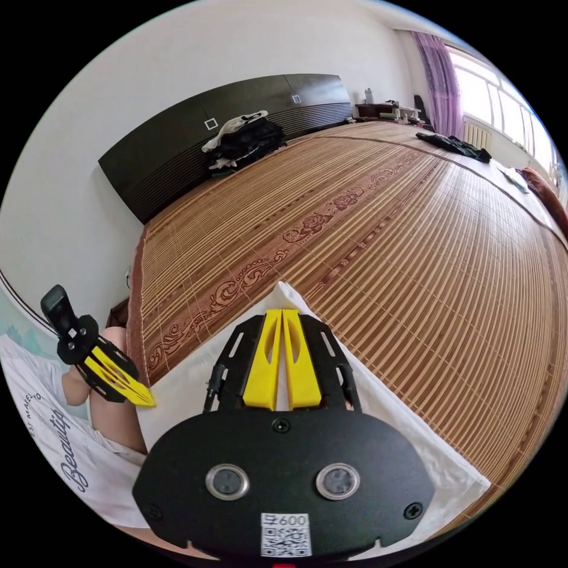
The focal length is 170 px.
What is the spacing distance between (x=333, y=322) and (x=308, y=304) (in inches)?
1.74

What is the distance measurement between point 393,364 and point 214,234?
463 millimetres

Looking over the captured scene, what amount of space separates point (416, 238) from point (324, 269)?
185 millimetres

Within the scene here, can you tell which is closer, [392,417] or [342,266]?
[392,417]

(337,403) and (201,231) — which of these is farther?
(201,231)

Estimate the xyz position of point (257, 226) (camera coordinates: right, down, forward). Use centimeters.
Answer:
(-6.2, -13.4, 38.0)

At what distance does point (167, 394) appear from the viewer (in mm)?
196

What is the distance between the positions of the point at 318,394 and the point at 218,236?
42.4cm

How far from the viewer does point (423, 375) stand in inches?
5.54

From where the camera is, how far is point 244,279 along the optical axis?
0.30 meters

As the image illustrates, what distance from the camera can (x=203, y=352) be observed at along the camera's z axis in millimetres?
219

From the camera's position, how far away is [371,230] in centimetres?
28.2

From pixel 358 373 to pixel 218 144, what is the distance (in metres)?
0.98

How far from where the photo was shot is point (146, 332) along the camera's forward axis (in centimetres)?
29.7

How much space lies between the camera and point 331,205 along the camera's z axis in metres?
0.35

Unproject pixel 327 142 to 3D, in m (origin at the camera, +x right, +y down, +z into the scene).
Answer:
(0.215, -0.712, 0.666)

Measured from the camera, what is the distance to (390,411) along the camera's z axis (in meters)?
0.12

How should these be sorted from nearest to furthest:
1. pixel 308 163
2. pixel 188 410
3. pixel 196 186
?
pixel 188 410, pixel 308 163, pixel 196 186

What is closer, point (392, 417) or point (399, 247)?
point (392, 417)

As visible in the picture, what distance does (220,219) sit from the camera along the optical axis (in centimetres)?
45.4

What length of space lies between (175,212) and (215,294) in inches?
25.32

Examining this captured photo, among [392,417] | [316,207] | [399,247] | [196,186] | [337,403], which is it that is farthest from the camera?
[196,186]

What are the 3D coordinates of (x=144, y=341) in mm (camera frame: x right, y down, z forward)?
(-310, 123, 285)
